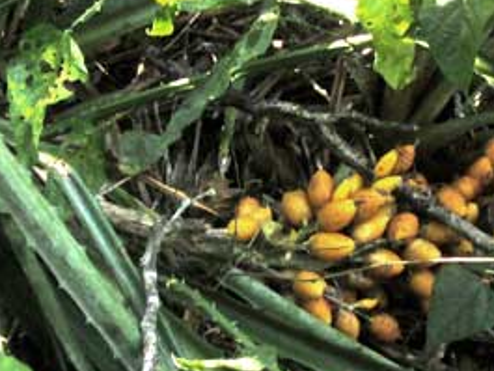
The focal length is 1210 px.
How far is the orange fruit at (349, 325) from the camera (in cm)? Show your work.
Endpoints: (347, 308), (347, 336)
True size ≈ 2.7 cm
Size in pixels = 336 - 308 = 28 px
Depth = focal length * true size / size in pixels = 1210 * 2.7 / 28 = 116.7 cm
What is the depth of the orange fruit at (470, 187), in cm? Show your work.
Endpoints: (455, 180), (482, 194)
True size ≈ 3.2 cm
Size in pixels = sqrt((482 - 455)^2 + (194 - 180)^2) = 30 px
Depth = focal length * true size / size in pixels = 1210 * 3.2 / 30 = 129.1 cm
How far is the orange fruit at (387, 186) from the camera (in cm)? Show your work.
Endpoints: (372, 188), (402, 180)
True size ≈ 3.2 cm
Size in pixels = sqrt((402 - 372)^2 + (188 - 180)^2) = 31 px
Depth = focal length * true size / size in pixels = 1210 * 3.2 / 31 = 124.9 cm
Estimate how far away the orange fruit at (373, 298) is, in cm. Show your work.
Endpoints: (355, 300), (387, 300)
True size ≈ 3.2 cm
Size in pixels = 387 - 355 = 32 px
Depth = focal length * true size / size in pixels = 1210 * 3.2 / 32 = 121.0 cm
